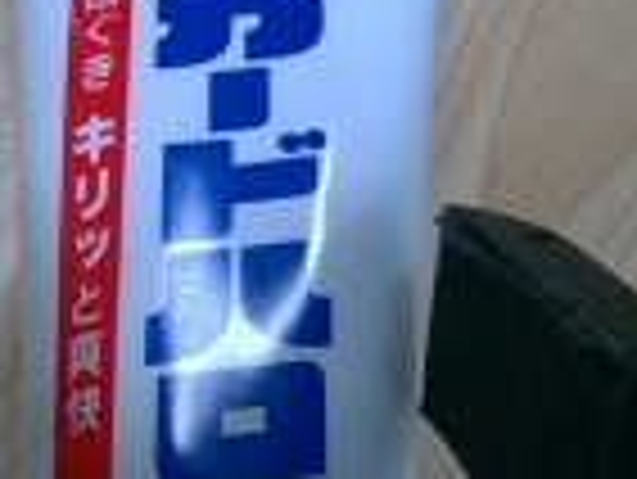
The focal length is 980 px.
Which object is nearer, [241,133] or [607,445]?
[607,445]

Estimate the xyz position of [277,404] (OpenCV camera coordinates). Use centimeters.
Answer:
(-0.5, 1.7, 10.4)

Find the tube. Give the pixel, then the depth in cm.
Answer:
(237, 291), 10.7 cm

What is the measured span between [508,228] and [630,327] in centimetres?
1.9

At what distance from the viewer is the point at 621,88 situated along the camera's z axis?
0.149 meters

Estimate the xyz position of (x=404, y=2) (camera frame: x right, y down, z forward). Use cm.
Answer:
(1.0, -2.9, 12.6)

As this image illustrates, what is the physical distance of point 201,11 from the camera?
0.384ft

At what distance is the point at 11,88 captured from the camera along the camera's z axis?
0.132 meters

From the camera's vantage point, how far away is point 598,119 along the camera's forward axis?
0.148 metres

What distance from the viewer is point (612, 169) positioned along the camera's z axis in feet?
0.484

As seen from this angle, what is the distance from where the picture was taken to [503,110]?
0.478 feet

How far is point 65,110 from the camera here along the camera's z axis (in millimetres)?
111

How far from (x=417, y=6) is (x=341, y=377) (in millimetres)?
49

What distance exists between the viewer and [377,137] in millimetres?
117

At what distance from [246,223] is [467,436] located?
0.104ft

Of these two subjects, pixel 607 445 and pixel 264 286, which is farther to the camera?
pixel 264 286
